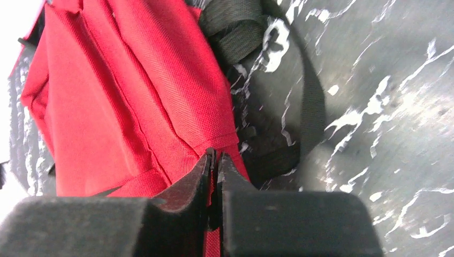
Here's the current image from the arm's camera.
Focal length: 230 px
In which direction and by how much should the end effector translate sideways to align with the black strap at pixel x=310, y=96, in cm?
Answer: right by 8 centimetres
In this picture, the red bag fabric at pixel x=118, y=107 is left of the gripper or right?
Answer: left
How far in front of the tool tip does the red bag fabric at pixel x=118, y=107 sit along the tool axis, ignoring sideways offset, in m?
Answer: approximately 0.06 metres
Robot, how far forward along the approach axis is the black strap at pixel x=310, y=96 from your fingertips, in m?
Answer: approximately 0.06 metres
